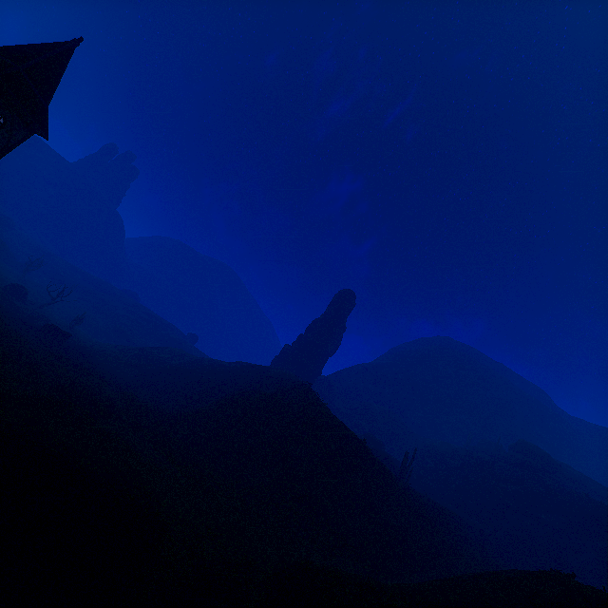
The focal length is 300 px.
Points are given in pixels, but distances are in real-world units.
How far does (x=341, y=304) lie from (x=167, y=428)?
175ft

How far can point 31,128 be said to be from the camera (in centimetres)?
1850

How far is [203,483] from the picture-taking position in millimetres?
23562

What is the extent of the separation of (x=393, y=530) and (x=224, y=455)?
54.6ft

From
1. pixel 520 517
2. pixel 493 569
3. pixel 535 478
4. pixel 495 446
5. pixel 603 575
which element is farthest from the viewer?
pixel 495 446

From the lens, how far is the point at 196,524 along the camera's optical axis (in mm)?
16531

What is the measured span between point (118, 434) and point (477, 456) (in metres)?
56.0

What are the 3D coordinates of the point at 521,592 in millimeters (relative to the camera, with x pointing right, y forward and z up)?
(10644, 14906, -14138)

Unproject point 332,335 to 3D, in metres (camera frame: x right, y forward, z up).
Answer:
(6.93, 72.69, -7.61)

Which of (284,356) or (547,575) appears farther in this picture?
(284,356)

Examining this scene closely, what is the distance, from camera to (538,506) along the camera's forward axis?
41125 millimetres

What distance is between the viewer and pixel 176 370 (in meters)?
53.2

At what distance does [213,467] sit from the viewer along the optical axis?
27.1m

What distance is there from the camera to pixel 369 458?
33875 mm

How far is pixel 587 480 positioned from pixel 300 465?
189 feet

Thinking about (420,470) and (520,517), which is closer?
(520,517)

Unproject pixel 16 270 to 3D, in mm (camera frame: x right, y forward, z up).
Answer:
(-71371, 75500, 8376)

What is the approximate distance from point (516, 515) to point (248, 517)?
1548 inches

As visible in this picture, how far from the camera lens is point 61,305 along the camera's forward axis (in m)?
69.4

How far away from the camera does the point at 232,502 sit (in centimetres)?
2328

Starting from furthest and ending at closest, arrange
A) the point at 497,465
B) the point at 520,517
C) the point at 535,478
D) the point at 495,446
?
1. the point at 495,446
2. the point at 497,465
3. the point at 535,478
4. the point at 520,517

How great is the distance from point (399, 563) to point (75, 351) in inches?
1829

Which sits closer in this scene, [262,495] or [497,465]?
[262,495]
